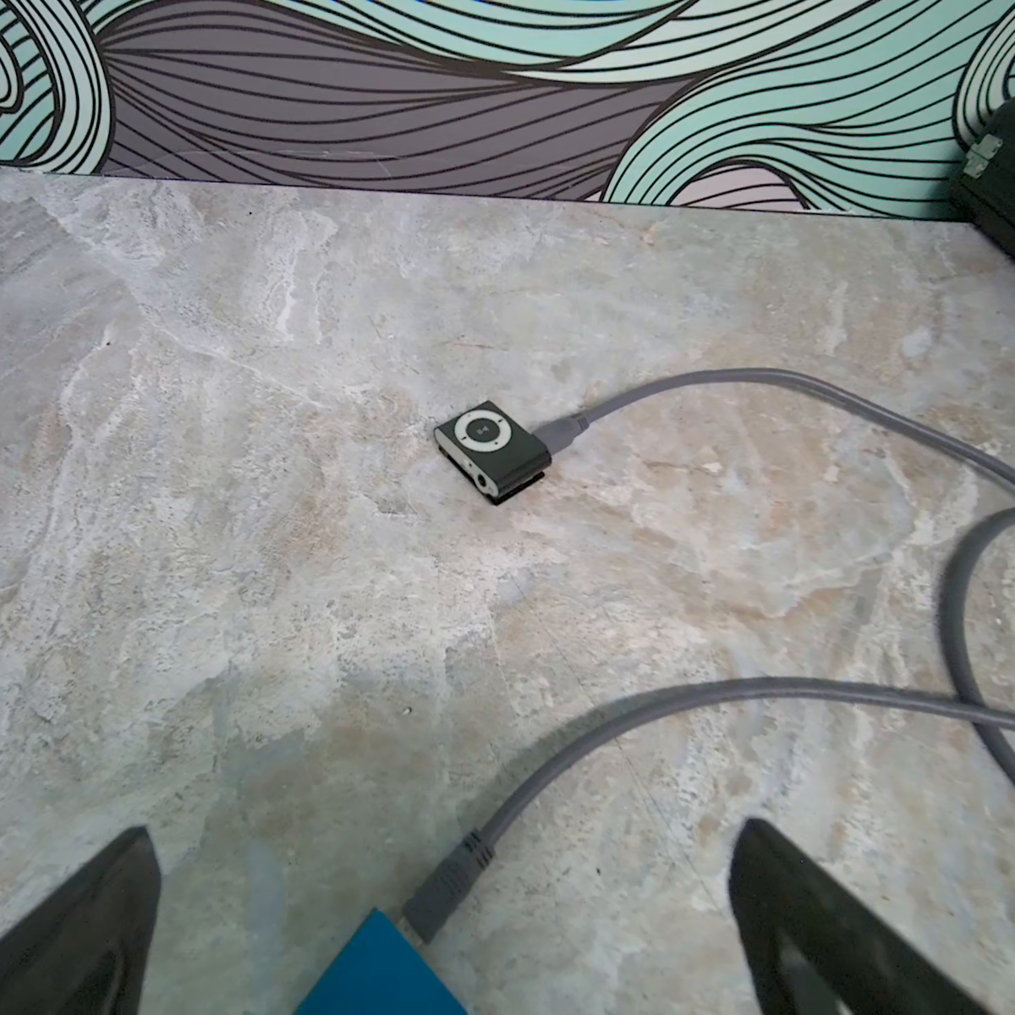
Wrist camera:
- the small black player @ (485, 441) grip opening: 4.1 cm
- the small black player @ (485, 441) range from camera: 22.8 cm
